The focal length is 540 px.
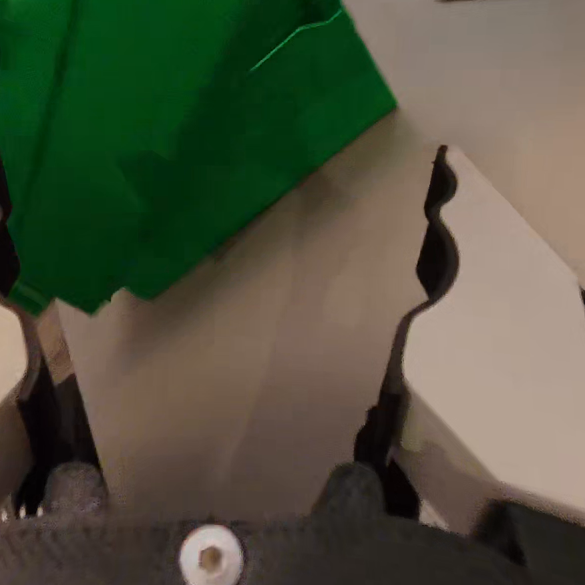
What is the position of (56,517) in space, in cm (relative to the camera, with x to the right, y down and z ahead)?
(-2.5, 2.2, 5.7)

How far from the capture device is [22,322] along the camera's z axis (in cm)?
7.7

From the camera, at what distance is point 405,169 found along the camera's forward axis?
0.361m

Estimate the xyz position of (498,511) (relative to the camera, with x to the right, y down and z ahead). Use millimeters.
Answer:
(22, 23, 70)

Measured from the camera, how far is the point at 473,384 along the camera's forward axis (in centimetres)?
7.8

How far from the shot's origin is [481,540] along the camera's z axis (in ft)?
0.243

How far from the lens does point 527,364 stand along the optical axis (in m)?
0.082

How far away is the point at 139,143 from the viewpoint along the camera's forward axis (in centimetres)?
18.3

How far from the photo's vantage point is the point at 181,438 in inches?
13.89

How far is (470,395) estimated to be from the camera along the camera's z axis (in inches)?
3.02

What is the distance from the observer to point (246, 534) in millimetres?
57
